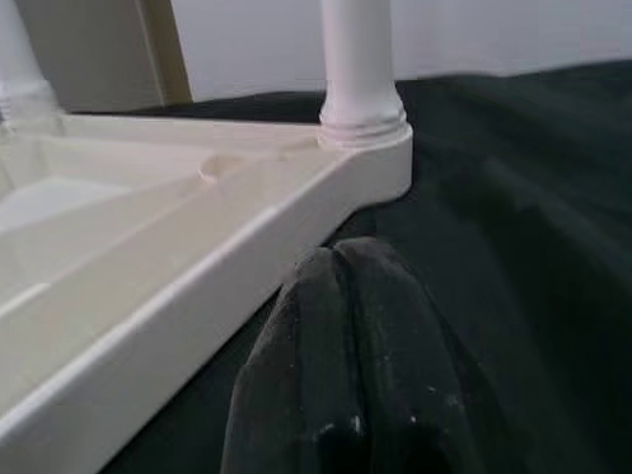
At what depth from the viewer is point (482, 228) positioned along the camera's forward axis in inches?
9.37

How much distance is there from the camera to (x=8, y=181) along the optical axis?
35.8 cm

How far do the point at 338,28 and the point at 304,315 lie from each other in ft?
0.66

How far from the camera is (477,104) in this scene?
35.9 centimetres

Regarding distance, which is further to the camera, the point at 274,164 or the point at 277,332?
the point at 274,164

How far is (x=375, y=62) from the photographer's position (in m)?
0.24

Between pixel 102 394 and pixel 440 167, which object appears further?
pixel 440 167

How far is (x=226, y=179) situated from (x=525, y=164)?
0.17 m

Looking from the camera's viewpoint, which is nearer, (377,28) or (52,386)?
(52,386)

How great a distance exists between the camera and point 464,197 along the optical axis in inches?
10.43

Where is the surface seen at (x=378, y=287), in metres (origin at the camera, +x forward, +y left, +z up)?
(0.075, -0.009, -0.007)

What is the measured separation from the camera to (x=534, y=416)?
0.15m

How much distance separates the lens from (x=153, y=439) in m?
0.15

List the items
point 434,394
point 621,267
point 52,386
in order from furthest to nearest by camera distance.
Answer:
point 621,267 → point 52,386 → point 434,394

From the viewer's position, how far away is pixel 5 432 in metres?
0.12

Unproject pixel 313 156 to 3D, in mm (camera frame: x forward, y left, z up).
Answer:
(267, 2, 42)

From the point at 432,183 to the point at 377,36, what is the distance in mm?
85

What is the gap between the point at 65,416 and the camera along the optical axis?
13.1 cm

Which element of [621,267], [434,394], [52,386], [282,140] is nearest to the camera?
[434,394]

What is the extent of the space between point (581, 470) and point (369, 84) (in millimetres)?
180

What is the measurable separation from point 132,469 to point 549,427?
11.5 centimetres

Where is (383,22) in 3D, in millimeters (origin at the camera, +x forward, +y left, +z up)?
(241, -32, 102)
